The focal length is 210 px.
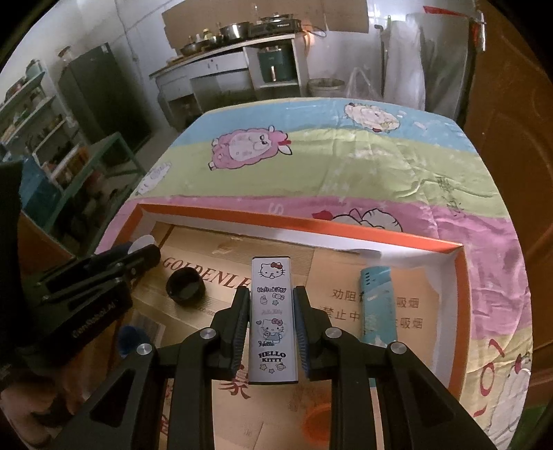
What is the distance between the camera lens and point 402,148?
8.51 inches

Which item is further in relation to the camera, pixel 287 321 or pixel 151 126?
pixel 151 126

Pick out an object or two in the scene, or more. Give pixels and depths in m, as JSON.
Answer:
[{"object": "teal lighter", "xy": [377, 301], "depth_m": 0.119}, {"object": "long white Hello Kitty case", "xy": [273, 318], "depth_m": 0.105}, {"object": "orange-rimmed box", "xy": [294, 222], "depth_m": 0.146}, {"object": "black cap", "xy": [185, 287], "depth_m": 0.153}]

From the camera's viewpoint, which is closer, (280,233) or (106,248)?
(280,233)

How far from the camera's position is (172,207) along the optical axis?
0.593ft

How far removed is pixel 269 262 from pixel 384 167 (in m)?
0.17

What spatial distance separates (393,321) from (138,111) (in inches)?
114.73

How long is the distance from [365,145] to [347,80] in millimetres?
1670

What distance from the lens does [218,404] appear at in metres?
0.11

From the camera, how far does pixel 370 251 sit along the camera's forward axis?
142 mm

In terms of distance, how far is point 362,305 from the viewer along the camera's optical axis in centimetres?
12.7

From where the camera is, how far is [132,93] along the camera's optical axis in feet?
5.54

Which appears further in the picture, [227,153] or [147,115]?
[147,115]

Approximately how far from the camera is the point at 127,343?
0.12m

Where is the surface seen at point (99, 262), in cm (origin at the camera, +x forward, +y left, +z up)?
(13.8, 14.8, -2.2)

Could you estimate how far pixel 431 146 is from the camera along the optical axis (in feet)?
0.70

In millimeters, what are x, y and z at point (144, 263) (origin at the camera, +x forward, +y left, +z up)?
(145, 101, -21)

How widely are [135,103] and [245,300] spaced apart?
2856 mm
